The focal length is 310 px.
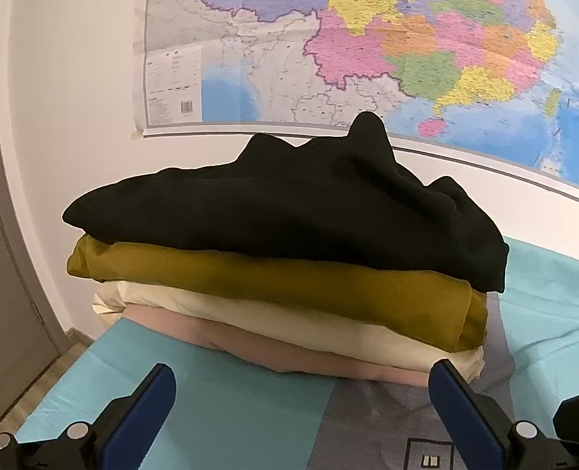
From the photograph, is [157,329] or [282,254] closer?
[282,254]

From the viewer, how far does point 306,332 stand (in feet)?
0.684

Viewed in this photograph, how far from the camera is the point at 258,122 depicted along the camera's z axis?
45.0 cm

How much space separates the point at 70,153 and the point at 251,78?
0.554 meters

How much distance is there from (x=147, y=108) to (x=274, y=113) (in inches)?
10.15

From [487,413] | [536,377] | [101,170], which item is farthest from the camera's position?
[101,170]

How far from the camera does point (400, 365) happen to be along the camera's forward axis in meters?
0.194

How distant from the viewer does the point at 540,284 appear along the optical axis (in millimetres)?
341

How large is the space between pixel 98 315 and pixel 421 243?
1.319 ft

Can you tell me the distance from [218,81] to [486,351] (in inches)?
19.60

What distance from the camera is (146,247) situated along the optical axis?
0.259 meters

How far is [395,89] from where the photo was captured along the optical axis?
0.359m

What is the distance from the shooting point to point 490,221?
231 mm

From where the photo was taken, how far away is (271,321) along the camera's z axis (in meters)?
0.216

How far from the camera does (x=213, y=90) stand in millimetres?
451

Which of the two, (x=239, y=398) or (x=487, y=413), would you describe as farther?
(x=239, y=398)

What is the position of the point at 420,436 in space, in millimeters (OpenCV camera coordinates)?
(93, 140, 174)

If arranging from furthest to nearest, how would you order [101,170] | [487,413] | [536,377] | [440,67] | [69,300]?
1. [69,300]
2. [101,170]
3. [440,67]
4. [536,377]
5. [487,413]

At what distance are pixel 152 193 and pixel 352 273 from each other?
0.205 meters

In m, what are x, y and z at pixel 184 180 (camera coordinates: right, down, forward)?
(-0.105, -0.056, 0.300)

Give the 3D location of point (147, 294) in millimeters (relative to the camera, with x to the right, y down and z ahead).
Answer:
(-133, 52, 270)

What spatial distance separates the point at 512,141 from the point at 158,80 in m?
0.555

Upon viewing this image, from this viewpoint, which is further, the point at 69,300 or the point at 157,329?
the point at 69,300
